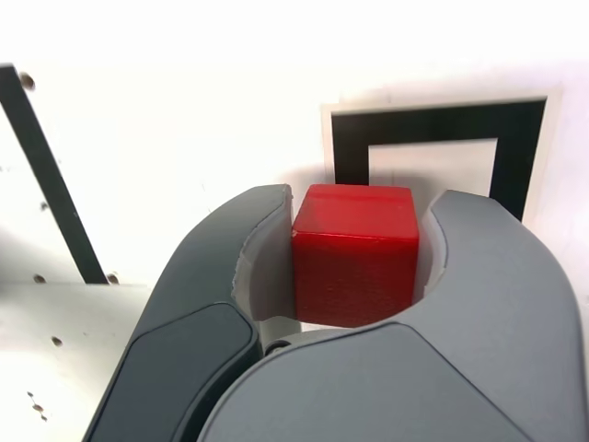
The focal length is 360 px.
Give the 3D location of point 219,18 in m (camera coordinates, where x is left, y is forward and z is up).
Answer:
(0.034, 0.168, 0.095)

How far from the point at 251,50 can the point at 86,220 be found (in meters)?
0.157

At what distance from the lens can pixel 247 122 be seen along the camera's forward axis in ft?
0.618

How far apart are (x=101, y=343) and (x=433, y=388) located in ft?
1.020

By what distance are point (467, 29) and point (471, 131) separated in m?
0.045

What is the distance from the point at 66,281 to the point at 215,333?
25.2cm

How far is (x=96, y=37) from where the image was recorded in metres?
0.181

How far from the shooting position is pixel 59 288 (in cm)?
27.3

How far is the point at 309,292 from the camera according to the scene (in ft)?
0.413

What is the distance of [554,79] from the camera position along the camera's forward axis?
0.514 ft

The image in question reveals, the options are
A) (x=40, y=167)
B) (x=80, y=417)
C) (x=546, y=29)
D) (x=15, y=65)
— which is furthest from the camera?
(x=80, y=417)

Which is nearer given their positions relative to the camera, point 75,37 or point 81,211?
point 75,37

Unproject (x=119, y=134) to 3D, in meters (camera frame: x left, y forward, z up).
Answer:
(0.099, 0.204, 0.049)

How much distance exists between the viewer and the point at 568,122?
0.164 metres

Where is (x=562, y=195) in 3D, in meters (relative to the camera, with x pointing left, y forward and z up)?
(-0.136, 0.179, 0.013)

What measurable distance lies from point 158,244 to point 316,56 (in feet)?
0.497

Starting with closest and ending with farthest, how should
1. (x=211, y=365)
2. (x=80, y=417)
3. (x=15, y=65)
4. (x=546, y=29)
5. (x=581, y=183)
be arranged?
(x=211, y=365) < (x=546, y=29) < (x=581, y=183) < (x=15, y=65) < (x=80, y=417)

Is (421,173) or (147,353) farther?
(421,173)

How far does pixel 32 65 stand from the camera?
0.635 feet

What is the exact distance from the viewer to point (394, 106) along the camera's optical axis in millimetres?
173

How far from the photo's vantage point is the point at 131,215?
22.9cm

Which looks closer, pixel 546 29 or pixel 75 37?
pixel 546 29

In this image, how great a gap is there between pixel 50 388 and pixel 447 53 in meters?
0.423
